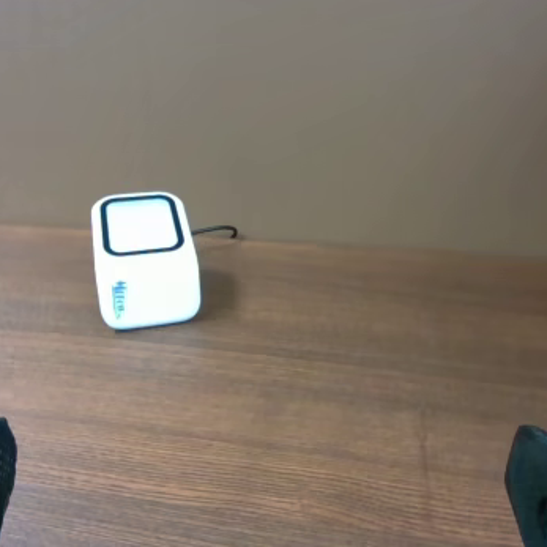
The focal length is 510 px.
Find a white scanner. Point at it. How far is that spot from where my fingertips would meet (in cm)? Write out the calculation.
Where the fingertips would meet: pixel (260, 450), depth ~ 9.5 cm
White scanner: pixel (145, 253), depth ~ 45.8 cm
Ahead = object depth - fingertip depth = 45.8 - 9.5 = 36.3 cm
Right of the fingertips ~ -10.3 cm
Down from the fingertips ~ -4.3 cm
Total distance = sqrt(ahead**2 + right**2 + down**2) = sqrt(36.3**2 + (-10.3)**2 + (-4.3)**2) = 38.0 cm
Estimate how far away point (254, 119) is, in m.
0.57
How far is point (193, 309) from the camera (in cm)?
46.8
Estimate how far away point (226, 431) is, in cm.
35.0
